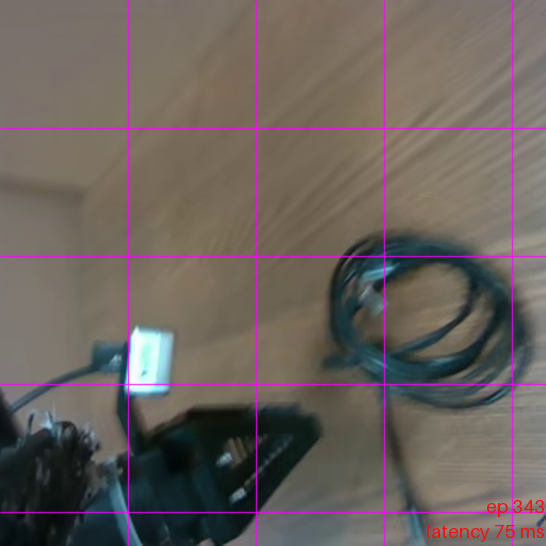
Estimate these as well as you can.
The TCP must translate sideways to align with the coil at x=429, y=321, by 69 mm to the right.
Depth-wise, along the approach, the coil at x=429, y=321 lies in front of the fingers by 255 mm.
